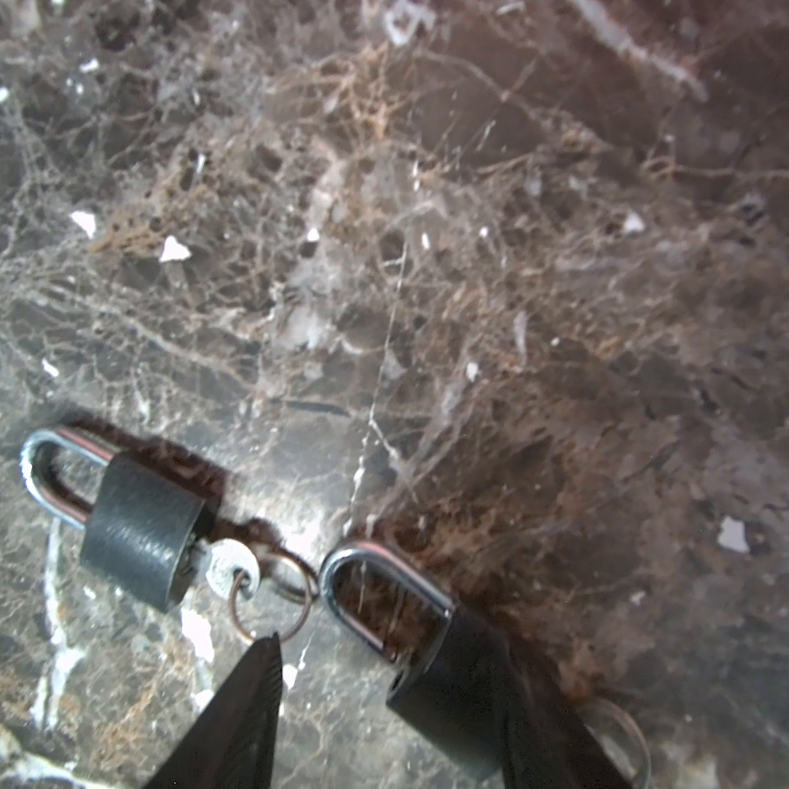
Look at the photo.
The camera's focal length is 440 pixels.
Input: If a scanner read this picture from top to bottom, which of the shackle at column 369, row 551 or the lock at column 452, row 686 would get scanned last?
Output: the lock
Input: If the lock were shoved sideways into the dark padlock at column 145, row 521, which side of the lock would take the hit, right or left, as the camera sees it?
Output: left
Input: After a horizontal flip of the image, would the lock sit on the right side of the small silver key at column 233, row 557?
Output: no
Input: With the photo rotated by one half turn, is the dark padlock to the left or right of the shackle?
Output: right
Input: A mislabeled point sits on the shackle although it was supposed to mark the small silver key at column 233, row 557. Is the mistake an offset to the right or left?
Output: right
